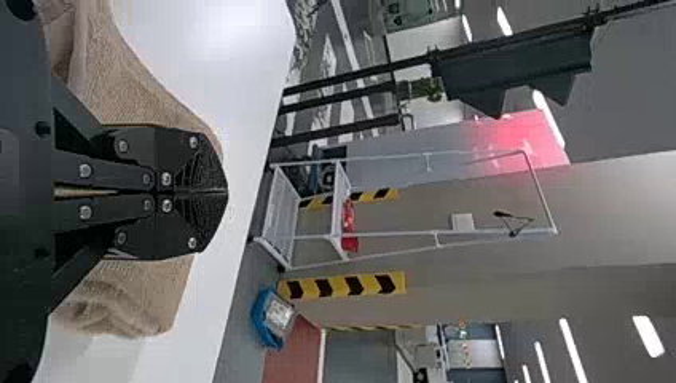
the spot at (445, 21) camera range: 9.4 metres
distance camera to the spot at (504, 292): 2.0 metres
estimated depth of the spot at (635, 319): 3.2 metres
